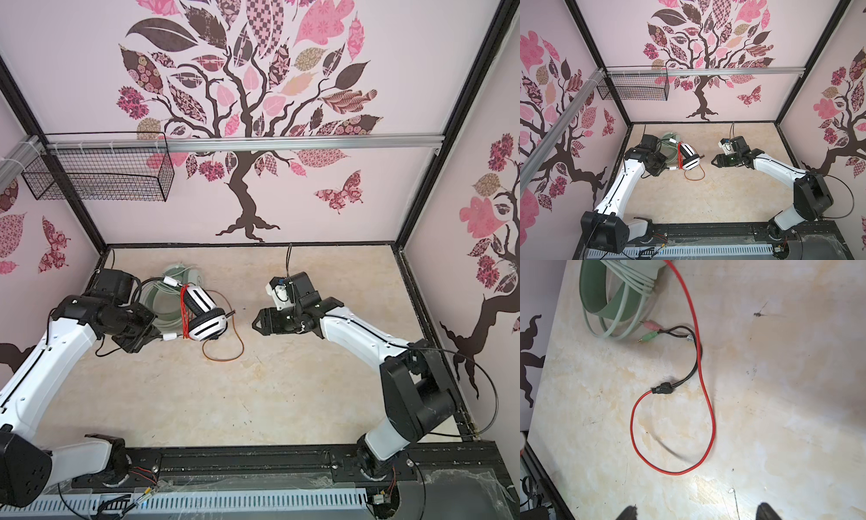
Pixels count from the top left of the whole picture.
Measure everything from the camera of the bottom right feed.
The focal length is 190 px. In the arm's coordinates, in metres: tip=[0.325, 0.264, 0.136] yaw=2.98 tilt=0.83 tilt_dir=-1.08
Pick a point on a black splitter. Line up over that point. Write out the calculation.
Black splitter: at (662, 388)
Going straight down, the gripper lands at: (761, 473)
Offset right in the image ≈ -0.124 m
Offset up in the image ≈ 0.096 m
Image right, in the arm's axes = (cos(yaw), sin(yaw)) = (cos(2.98), sin(2.98)) = (-0.987, 0.161)
Image up, in the arm's axes = (-sin(yaw), cos(yaw)) = (-0.161, -0.987)
Move = offset right × image right + offset up × image up = -0.124 × (-0.987, 0.161) + 0.096 × (-0.161, -0.987) = (0.107, -0.115) m
New position = tip + move = (0.325, 0.264) + (0.107, -0.115) = (0.432, 0.149) m
Distance to move = √(0.107² + (-0.115)²) = 0.157 m
Already lined up (within 0.02 m)? 0.157 ≥ 0.02, so no
